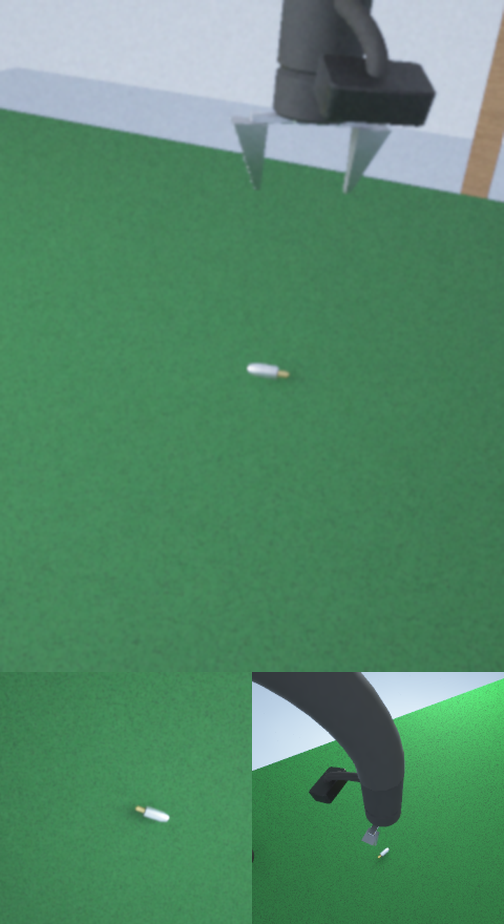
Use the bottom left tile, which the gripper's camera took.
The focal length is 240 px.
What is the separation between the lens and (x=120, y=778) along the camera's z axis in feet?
0.893

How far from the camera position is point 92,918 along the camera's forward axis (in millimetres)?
313

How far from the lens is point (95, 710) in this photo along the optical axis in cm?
25.6

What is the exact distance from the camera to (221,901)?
0.312 meters

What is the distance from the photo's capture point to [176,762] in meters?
0.269

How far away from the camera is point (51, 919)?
31.2cm

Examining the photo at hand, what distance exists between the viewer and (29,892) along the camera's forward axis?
30.2cm
